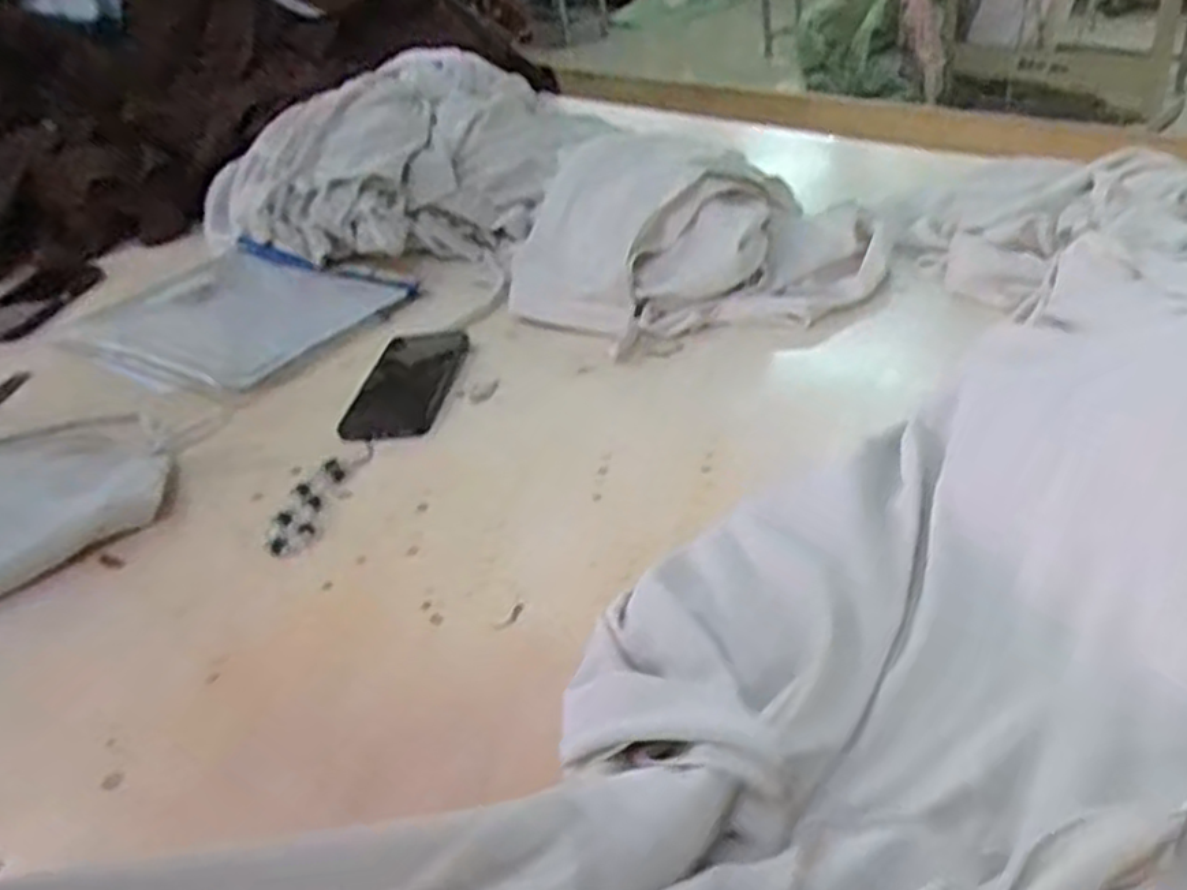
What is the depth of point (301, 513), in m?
0.70
